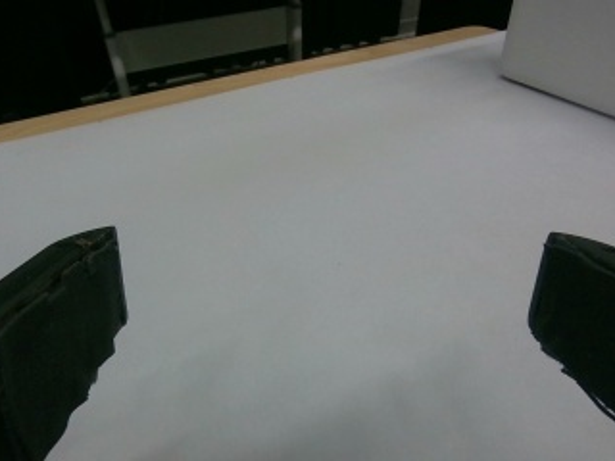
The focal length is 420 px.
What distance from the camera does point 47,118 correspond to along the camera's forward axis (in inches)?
16.60

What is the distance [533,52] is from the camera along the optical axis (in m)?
0.401

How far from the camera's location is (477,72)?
0.460 metres

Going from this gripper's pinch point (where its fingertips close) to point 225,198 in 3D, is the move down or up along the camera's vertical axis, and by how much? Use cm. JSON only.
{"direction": "up", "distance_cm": 2.9}

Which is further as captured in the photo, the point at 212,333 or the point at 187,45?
the point at 187,45

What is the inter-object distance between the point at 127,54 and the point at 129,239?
1552mm

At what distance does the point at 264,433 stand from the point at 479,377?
92 mm

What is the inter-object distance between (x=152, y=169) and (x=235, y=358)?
0.178 metres

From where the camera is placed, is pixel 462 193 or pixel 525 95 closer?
pixel 462 193

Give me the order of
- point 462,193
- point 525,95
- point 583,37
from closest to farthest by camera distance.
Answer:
1. point 462,193
2. point 583,37
3. point 525,95

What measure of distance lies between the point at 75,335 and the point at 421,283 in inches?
7.02

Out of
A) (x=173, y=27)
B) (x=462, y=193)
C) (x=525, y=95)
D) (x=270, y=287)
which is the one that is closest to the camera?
(x=270, y=287)

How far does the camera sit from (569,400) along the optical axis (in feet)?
0.559

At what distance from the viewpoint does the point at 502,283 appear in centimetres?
22.0

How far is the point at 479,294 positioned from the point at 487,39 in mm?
472

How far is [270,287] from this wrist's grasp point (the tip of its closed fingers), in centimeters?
10.7

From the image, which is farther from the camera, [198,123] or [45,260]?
[198,123]

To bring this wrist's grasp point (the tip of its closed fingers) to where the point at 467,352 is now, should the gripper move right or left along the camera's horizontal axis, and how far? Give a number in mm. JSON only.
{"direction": "right", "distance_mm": 66}

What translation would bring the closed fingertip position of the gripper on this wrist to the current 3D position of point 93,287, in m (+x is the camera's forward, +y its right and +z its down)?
(-0.037, -0.045, 0.003)

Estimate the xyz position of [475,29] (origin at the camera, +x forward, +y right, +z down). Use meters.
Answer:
(0.626, 0.248, -0.297)

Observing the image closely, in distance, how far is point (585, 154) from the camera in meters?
0.322

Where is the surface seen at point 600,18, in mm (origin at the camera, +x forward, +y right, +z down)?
(345, 235, -171)

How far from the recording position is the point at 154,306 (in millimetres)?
205

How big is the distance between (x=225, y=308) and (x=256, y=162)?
0.141 metres

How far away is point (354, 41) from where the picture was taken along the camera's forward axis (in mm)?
2475

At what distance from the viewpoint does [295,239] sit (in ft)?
0.804

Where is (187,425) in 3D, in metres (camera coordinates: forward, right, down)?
(0.159, -0.047, 0.076)
